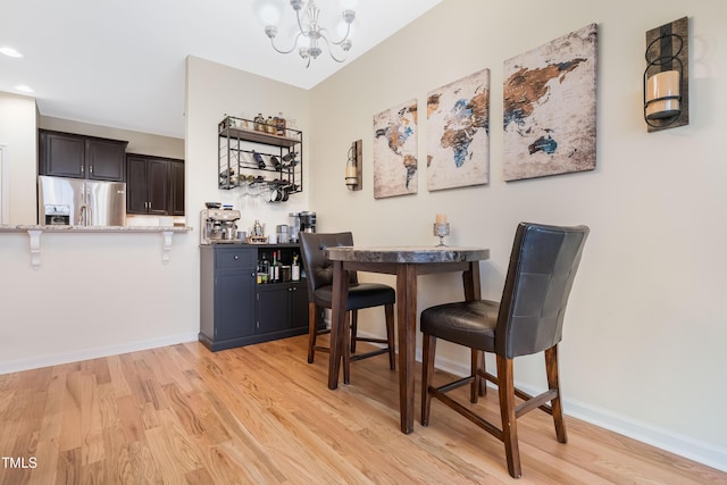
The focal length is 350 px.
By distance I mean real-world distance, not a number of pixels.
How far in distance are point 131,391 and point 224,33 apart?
2.72 meters

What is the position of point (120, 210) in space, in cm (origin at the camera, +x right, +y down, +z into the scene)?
(-349, -46, 500)

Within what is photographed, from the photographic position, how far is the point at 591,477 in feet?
4.39

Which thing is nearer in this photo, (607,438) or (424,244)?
(607,438)

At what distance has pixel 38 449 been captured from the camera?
153 cm

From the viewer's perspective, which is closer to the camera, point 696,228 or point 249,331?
point 696,228

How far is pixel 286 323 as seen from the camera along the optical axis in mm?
3250

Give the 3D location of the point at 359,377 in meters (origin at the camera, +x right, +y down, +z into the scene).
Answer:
(-0.03, 0.91, 2.33)

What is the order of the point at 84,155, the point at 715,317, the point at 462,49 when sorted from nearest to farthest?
the point at 715,317
the point at 462,49
the point at 84,155

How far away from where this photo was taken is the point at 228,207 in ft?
10.7

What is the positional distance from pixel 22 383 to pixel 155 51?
278 centimetres

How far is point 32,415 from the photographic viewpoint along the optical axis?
183 cm

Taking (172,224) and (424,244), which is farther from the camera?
(172,224)

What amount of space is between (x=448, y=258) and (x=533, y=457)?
2.98 ft

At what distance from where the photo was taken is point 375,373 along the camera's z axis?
2.41m

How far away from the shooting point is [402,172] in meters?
2.74

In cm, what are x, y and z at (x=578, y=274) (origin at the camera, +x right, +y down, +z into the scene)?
(111, 16, 179)

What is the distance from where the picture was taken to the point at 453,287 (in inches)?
94.5

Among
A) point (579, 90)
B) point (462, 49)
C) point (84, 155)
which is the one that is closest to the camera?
point (579, 90)

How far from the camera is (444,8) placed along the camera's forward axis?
96.8 inches

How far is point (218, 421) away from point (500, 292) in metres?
1.73

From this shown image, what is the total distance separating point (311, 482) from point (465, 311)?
94 cm

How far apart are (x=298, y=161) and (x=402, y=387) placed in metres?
2.85
